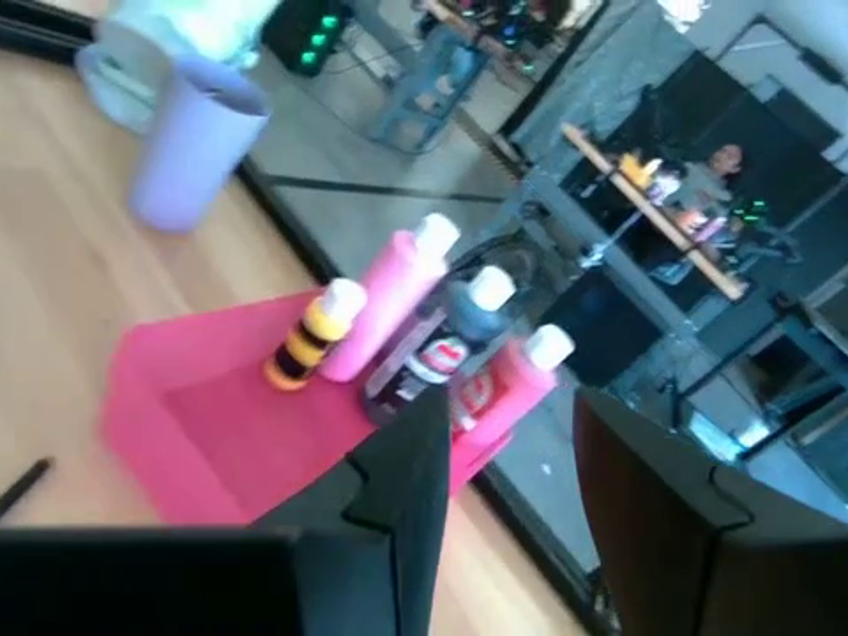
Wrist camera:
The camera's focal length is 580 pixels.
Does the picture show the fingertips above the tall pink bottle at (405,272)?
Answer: Nope.
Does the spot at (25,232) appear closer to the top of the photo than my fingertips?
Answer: Yep.
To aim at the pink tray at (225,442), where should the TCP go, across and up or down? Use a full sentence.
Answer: The sideways and vertical offset from the gripper's axis to the pink tray is 16.9 centimeters to the left and 15.7 centimeters down.
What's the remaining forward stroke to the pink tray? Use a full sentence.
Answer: Projected onto the approach axis, the distance from the fingertips to the pink tray comes to 22.8 centimeters.
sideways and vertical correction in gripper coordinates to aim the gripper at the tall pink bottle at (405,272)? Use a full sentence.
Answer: To center the tall pink bottle at (405,272) on the tool axis, the gripper moves 5.5 centimeters to the left and 6.6 centimeters down.
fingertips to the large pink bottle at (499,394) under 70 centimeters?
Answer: yep
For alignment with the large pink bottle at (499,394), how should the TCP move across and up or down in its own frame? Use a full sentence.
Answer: The sideways and vertical offset from the gripper's axis to the large pink bottle at (499,394) is 1.5 centimeters to the right and 14.9 centimeters down.
